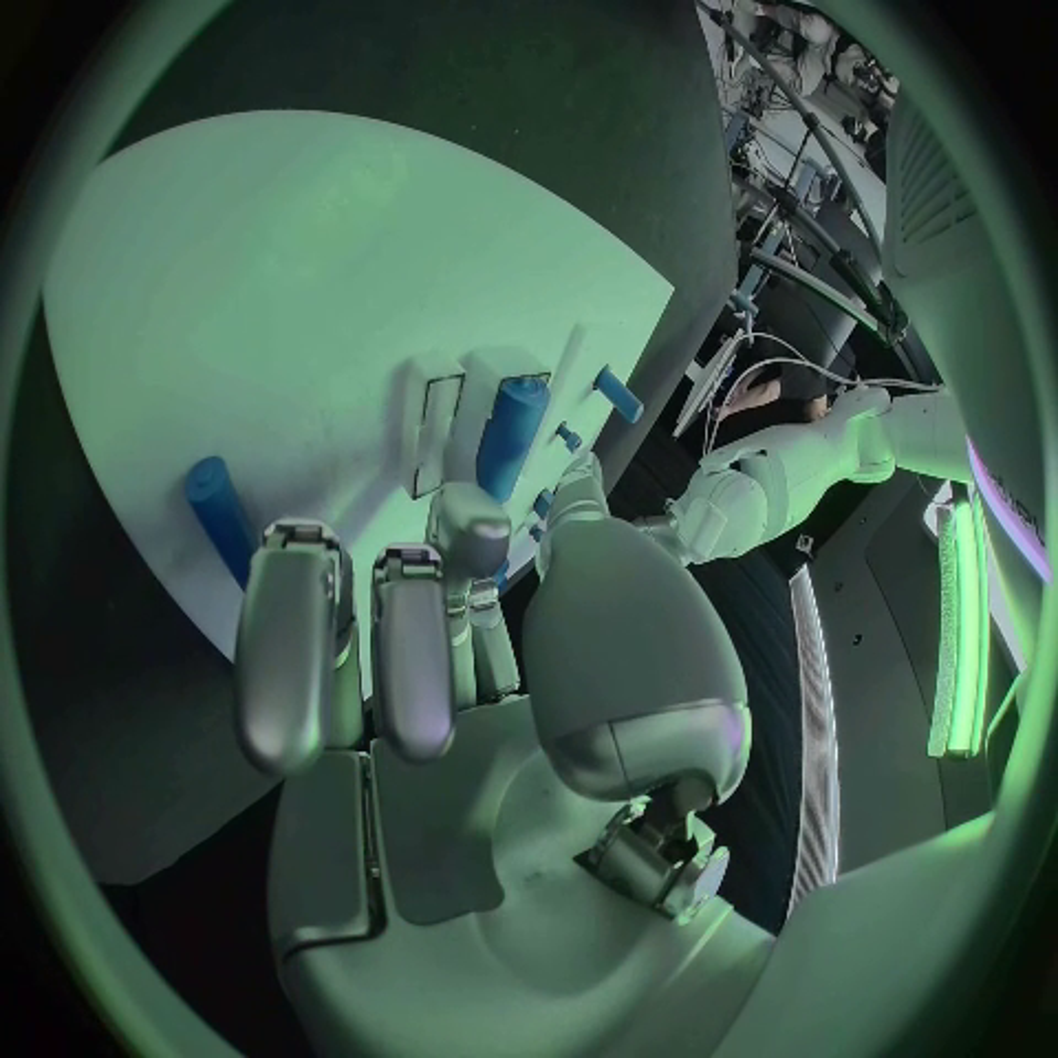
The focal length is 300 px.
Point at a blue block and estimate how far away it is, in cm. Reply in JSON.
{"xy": [512, 433], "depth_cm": 14.2}
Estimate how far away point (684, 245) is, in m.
0.207
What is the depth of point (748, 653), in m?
1.298
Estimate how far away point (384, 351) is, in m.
0.094
